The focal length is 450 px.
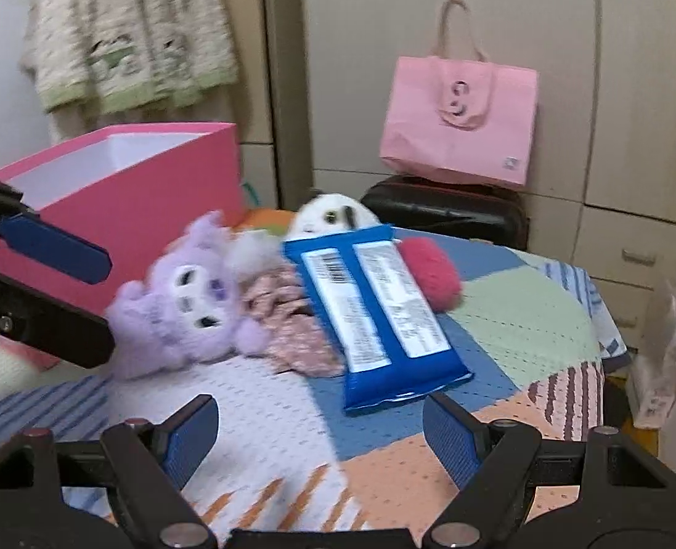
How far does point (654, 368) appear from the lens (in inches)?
37.63

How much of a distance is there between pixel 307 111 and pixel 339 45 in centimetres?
26.5

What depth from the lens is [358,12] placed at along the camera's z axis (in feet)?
3.22

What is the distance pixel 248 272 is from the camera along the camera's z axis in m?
0.33

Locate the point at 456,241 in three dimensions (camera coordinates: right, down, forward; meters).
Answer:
(0.120, -0.034, 0.454)

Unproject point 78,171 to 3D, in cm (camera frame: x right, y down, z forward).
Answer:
(-31.7, -13.1, 49.2)

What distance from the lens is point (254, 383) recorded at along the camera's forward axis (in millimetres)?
278

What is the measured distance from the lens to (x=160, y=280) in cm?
28.9

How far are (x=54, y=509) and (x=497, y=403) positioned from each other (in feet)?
0.82

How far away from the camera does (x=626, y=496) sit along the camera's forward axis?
5.7cm

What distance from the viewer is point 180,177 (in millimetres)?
393

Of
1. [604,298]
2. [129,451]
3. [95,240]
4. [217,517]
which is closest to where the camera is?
[129,451]

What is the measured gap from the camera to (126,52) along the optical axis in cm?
94.8

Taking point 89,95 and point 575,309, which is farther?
point 89,95

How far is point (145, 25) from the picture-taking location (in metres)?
0.99

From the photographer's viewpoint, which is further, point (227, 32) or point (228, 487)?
point (227, 32)

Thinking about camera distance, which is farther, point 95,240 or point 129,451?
point 95,240

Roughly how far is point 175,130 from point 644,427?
125.9cm

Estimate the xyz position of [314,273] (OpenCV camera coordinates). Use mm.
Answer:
(-15, 0, 296)

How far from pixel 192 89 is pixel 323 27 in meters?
0.40

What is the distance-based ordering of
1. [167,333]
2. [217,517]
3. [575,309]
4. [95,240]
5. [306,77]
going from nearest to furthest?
[217,517] < [167,333] < [95,240] < [575,309] < [306,77]

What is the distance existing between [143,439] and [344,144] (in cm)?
113.1

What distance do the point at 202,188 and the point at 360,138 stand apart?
77.9cm
